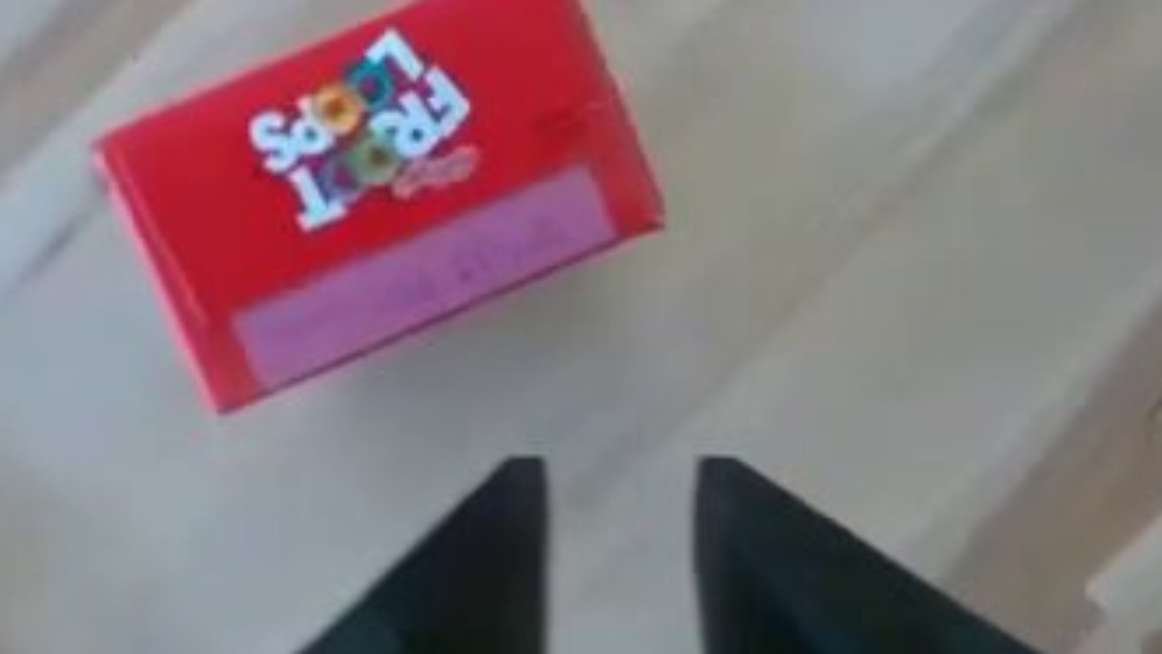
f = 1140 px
Looking through the camera, the red box is about 15.5 centimetres away.
The real-world length of the red box comes to approximately 6.8 centimetres.
Measured across, the red box comes to 4.0 centimetres.
